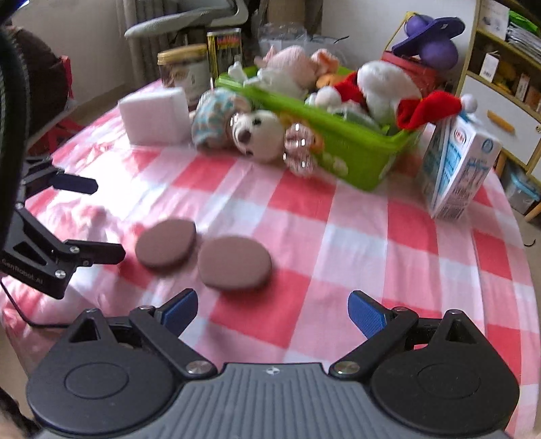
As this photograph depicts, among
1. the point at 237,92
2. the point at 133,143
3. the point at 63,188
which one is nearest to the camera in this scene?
the point at 63,188

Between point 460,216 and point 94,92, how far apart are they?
76.26 inches

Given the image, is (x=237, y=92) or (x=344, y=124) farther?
(x=237, y=92)

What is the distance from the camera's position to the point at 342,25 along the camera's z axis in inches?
37.03

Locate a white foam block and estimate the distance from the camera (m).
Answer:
(156,115), 0.265 m

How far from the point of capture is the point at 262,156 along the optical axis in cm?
24.6

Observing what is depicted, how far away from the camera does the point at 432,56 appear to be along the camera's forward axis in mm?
610

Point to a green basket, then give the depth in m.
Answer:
(358, 152), 0.212 m

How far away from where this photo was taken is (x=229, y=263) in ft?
0.572

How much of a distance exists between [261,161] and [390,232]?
0.496 feet

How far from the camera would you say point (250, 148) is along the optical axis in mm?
241

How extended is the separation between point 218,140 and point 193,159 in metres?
0.038

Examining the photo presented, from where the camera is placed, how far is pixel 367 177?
0.226 m

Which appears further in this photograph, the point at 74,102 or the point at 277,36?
the point at 277,36

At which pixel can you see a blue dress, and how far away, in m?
[215, 121], 0.245 m

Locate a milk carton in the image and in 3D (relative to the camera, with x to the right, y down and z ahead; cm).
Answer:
(456, 162), at (16.6, -6.5, 17.5)

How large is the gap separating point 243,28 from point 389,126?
4.487ft

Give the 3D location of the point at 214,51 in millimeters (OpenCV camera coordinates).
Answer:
(-87, -277, 301)

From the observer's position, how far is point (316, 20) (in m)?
1.024

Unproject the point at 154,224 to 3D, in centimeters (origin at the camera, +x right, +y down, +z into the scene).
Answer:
(-10.6, -1.0, 20.9)

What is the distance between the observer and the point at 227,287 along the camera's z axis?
6.31 inches
